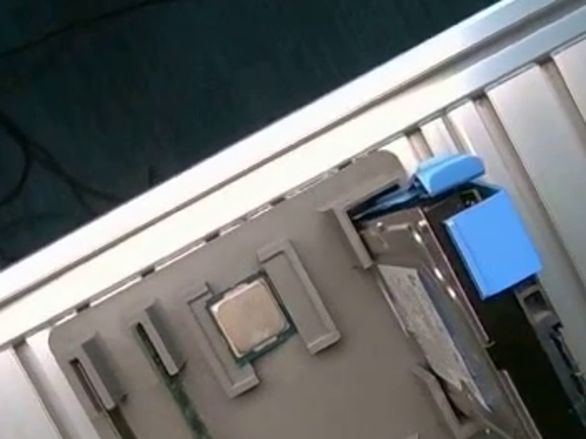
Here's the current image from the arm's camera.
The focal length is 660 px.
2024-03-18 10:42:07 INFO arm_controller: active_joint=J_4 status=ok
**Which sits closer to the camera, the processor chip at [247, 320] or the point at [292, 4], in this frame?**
The processor chip at [247, 320] sits closer.

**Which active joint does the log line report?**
The log line reports J_4 as the active joint.

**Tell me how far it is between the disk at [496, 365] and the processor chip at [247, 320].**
Just about 0.161 metres.

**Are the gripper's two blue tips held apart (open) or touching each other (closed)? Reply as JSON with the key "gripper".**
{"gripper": "open"}

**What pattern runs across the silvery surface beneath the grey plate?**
parallel straight grooves

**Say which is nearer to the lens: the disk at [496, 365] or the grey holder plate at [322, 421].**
I'd say the disk.

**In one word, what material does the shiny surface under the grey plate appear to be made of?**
Metal

